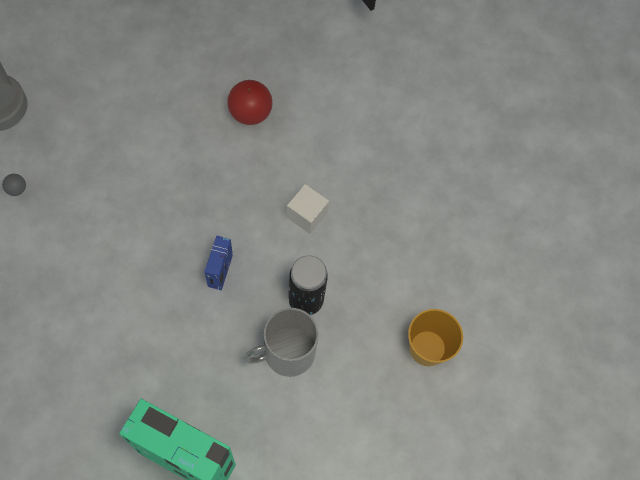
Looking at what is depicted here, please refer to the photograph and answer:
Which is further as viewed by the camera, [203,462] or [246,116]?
[246,116]

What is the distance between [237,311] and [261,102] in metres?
0.38

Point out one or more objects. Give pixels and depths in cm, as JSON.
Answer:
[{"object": "mug", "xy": [287, 342], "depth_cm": 145.9}, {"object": "box", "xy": [176, 444], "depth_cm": 119.7}]

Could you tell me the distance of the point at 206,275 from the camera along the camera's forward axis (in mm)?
1436

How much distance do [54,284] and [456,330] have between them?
690mm

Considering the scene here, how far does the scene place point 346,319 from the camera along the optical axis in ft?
4.87

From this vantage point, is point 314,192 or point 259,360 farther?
point 314,192

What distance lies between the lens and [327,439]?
140.6 centimetres

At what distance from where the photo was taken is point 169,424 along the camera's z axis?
120.7 centimetres

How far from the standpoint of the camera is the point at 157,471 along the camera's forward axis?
137.4 centimetres

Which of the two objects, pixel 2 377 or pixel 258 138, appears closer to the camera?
pixel 2 377

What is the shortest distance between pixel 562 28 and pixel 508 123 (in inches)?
10.09

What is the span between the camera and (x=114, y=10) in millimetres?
1698

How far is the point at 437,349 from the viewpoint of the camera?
1.47 m

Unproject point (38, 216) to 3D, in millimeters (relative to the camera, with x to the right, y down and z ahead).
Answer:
(-500, -42, 1528)

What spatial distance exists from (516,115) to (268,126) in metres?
0.48

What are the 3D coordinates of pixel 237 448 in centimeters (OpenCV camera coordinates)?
(-13.4, 33.8, 139.4)

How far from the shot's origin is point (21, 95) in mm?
1579
